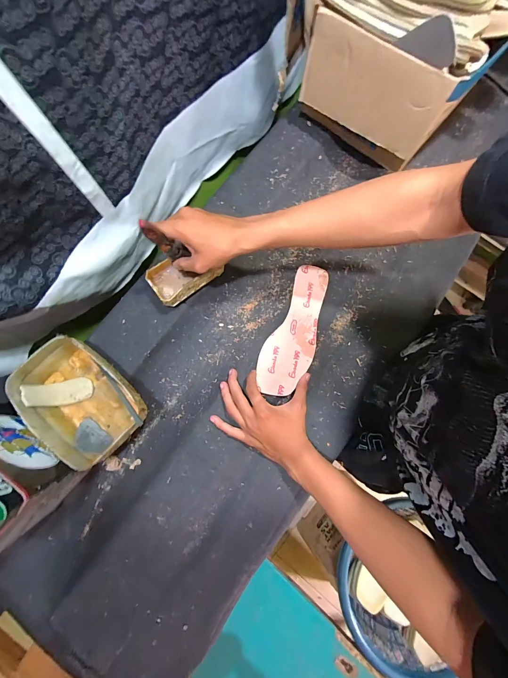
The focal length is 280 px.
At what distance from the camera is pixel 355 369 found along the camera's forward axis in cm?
48.8

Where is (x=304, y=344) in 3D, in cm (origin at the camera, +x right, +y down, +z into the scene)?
(8.8, 1.0, 48.6)

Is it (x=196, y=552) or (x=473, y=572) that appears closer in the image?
(x=473, y=572)

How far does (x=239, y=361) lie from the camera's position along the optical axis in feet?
1.616

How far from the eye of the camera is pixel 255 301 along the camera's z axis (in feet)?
1.738

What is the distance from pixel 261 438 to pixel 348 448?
161 millimetres

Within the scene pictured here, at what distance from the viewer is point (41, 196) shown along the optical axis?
0.441 meters

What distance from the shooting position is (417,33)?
37.1cm

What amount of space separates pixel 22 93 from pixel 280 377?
520 mm

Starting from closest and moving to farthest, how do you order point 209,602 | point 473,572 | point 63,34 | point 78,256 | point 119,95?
point 473,572
point 63,34
point 209,602
point 119,95
point 78,256

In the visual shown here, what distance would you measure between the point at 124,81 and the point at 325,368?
59.6cm

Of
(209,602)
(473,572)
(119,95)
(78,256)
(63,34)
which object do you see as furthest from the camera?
(78,256)

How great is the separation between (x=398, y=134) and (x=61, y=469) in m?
0.737

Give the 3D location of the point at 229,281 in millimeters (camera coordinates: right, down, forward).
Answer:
(-46, -109, 525)

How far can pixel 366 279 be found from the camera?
1.703ft

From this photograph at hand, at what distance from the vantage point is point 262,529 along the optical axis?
0.443 meters

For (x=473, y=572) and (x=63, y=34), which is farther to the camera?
(x=63, y=34)

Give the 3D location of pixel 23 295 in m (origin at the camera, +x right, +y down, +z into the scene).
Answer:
(-0.418, -0.079, 0.501)

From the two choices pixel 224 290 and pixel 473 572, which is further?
pixel 224 290

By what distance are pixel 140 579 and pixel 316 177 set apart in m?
0.786

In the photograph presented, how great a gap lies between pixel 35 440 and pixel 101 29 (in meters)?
0.587

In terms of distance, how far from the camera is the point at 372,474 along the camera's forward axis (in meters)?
0.465

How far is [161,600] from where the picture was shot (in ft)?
1.373
